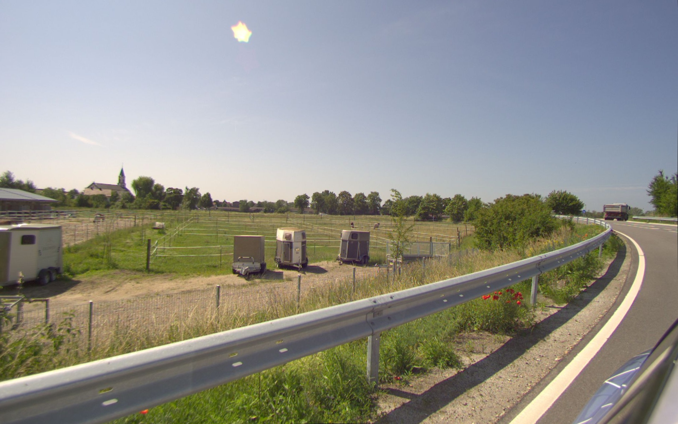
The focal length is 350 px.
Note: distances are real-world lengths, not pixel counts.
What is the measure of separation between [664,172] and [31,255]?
8069cm

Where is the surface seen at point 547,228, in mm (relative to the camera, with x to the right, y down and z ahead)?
(15363, 1380, 25238)

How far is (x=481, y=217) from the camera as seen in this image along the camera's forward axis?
29.8 metres

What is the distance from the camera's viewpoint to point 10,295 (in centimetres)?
1454

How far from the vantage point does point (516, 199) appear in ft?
106

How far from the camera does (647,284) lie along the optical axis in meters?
6.94

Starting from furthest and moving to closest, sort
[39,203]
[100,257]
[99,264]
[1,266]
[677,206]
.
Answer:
[39,203] > [677,206] > [100,257] > [99,264] > [1,266]

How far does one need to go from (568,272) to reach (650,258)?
16.8 ft

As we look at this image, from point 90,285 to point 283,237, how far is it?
37.6ft

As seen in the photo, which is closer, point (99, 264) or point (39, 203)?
point (99, 264)

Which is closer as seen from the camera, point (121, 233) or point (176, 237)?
point (121, 233)

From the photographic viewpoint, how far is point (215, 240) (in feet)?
139

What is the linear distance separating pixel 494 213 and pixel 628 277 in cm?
2287

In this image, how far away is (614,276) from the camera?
7922 mm

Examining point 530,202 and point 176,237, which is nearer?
point 530,202

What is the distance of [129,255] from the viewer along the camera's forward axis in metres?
27.4

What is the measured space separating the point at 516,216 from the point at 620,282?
22.6m

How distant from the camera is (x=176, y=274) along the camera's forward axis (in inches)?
825

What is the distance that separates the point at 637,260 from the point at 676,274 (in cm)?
242

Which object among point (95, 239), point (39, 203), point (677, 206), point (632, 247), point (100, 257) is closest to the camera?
point (632, 247)

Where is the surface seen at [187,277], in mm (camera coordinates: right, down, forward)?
(-8352, 3782, 19905)

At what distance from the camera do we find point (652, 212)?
5333 cm

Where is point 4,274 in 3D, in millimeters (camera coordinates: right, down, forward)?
(-13997, 2693, 14883)
